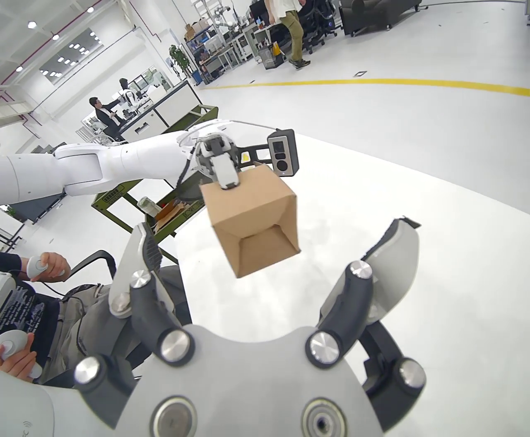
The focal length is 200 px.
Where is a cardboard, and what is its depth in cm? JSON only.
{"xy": [253, 217], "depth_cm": 18.5}
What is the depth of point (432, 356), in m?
0.235
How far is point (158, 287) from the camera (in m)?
0.080
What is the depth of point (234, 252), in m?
0.199
